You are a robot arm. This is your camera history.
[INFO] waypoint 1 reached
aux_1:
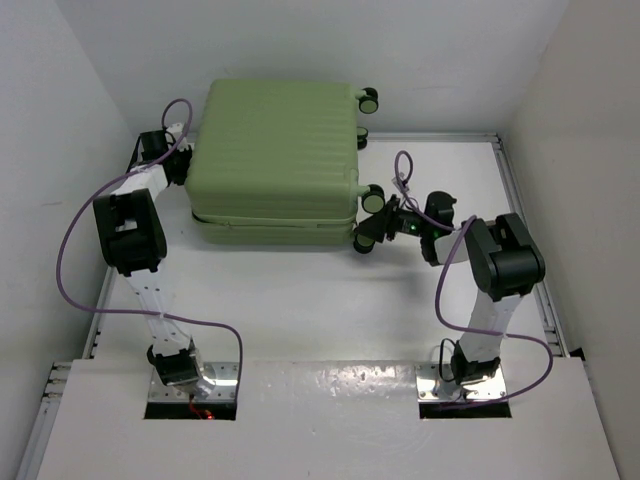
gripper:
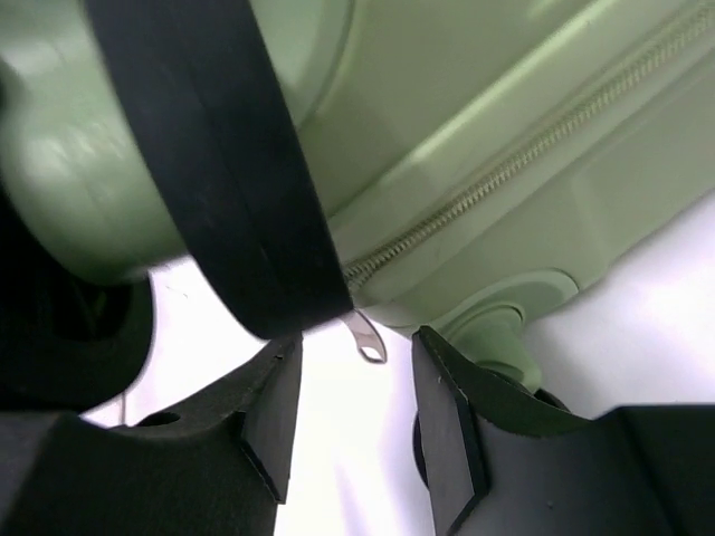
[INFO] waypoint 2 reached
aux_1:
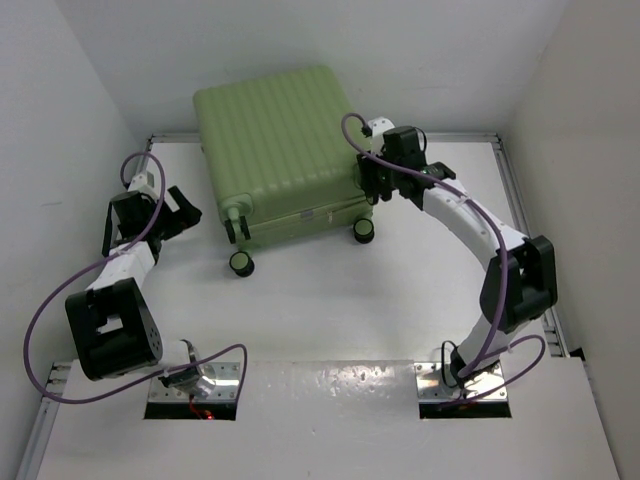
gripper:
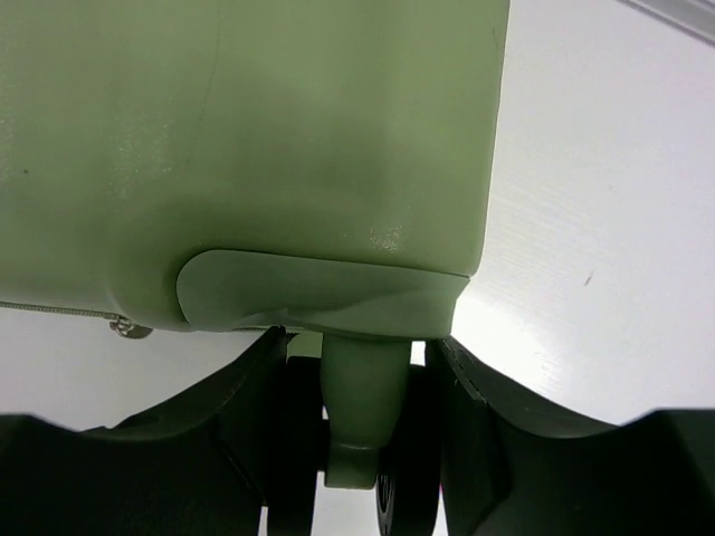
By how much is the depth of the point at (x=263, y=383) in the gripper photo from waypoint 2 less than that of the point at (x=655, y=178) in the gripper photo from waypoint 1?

5.7 cm

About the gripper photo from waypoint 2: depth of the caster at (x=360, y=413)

about 11.6 cm

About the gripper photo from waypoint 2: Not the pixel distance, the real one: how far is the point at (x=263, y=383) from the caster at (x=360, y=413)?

about 2.8 cm

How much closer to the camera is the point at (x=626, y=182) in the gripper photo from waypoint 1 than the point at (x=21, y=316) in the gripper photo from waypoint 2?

17.1 cm

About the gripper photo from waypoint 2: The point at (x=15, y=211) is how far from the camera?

about 9.9 cm

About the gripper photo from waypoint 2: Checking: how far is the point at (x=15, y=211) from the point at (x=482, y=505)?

about 11.6 cm

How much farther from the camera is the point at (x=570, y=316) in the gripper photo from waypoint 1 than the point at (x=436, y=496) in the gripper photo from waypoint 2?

9.6 cm

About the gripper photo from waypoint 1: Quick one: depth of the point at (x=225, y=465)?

about 6.4 cm

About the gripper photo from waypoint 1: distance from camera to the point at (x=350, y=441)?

about 25.3 cm

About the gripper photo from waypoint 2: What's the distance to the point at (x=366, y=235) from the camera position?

about 9.9 cm

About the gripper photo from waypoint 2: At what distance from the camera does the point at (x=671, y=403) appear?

about 34.4 cm

